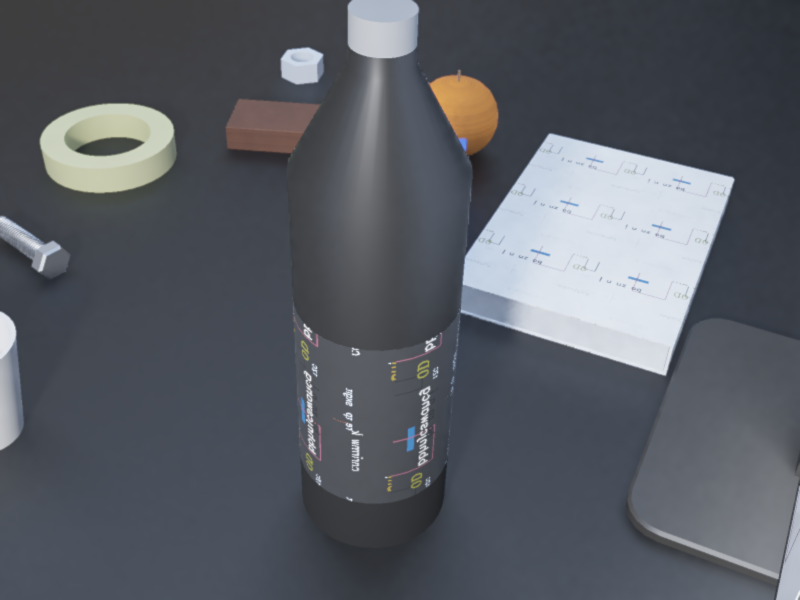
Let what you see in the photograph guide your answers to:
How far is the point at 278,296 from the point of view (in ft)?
2.516

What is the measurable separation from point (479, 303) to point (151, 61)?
52.4cm

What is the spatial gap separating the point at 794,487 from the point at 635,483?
0.099 m

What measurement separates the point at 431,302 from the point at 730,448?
272 millimetres

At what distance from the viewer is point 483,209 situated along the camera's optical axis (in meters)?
0.868

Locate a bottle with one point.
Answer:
(377, 286)

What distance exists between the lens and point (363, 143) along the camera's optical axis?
17.16 inches

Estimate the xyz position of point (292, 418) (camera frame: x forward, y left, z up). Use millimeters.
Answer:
(667, 71, -79)

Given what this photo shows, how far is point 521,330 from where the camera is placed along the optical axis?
74.3 cm

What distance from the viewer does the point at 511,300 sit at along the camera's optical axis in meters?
0.733

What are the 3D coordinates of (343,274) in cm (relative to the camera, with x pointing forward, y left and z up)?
(46.5, 2.6, 1.2)

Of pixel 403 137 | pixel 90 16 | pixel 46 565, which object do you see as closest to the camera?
pixel 403 137

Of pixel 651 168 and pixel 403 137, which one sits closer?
pixel 403 137

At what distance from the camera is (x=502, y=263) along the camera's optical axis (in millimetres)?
763

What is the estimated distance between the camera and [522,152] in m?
0.945

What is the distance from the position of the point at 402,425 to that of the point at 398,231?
12.5cm

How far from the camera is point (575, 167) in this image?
0.875 meters

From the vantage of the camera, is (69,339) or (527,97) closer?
(69,339)
